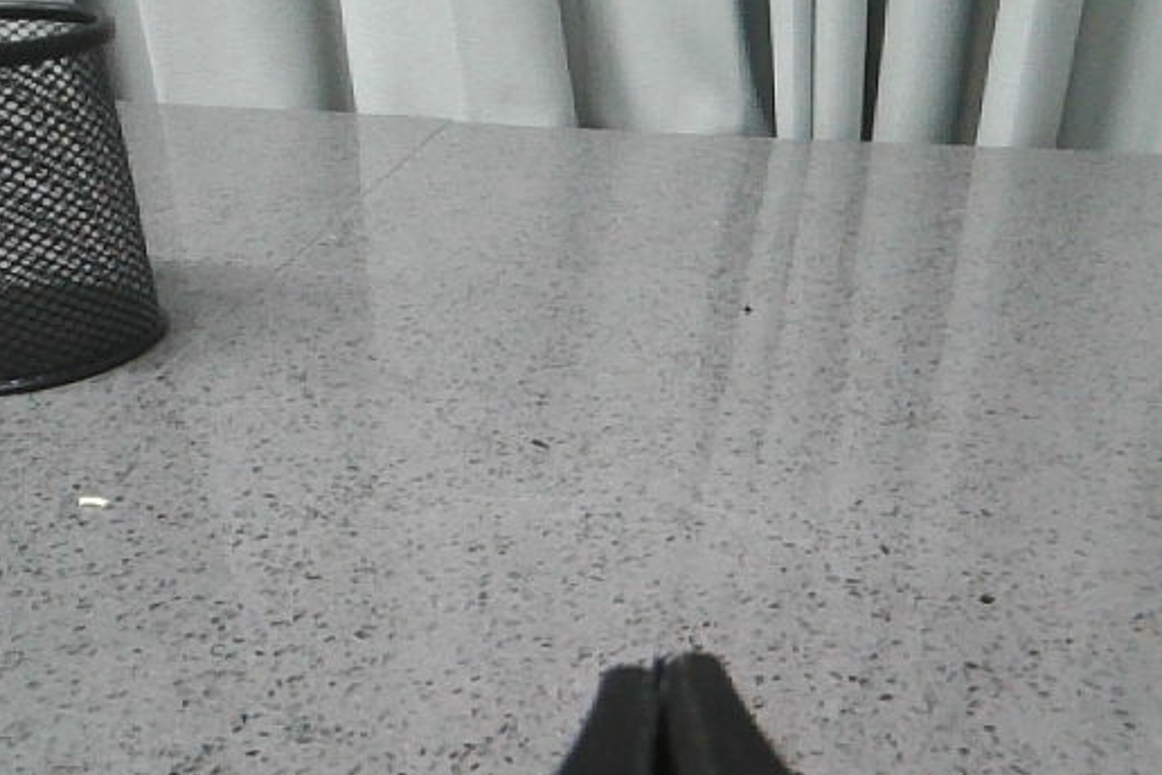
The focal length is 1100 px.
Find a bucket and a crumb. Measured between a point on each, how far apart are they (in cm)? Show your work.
Bucket: pixel (30, 197), depth ~ 30.8 cm
Crumb: pixel (93, 501), depth ~ 27.8 cm
Offset across the image ~ 8.9 cm
Depth offset = 30.8 - 27.8 = 3.0 cm
Straight-line distance = sqrt(offset across the image**2 + depth offset**2) = sqrt(8.9**2 + 3.0**2) = 9.4 cm
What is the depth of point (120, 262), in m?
0.337
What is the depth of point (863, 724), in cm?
21.6
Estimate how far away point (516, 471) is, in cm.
29.5
